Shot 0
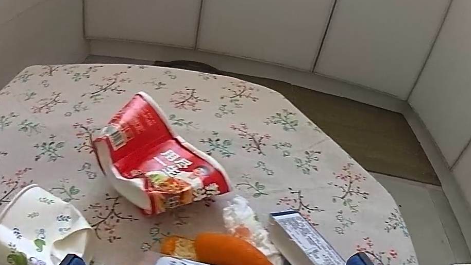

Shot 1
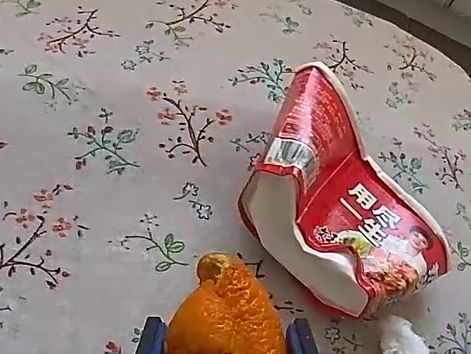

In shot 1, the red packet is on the right.
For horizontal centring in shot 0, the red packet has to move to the right.
